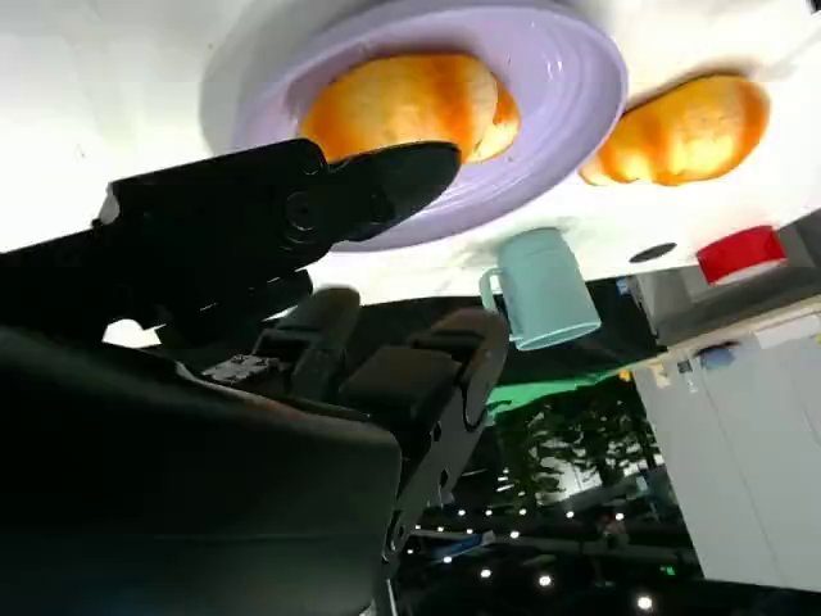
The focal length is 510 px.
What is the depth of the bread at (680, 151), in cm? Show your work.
Real size: about 5.3 cm
Edge pixels: (655, 99), (695, 180)
Size in the image = sqrt((695 - 655)^2 + (180 - 99)^2) = 90 px
Depth = focal length * real size / size in the image = 510 * 5.3 / 90 = 30.0 cm
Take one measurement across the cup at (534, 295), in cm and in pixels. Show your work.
Real size: about 10.8 cm
Edge pixels: (511, 239), (555, 344)
Size in the image = sqrt((555 - 511)^2 + (344 - 239)^2) = 114 px
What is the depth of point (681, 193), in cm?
45.6
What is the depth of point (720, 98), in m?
0.270
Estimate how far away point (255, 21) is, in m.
0.177
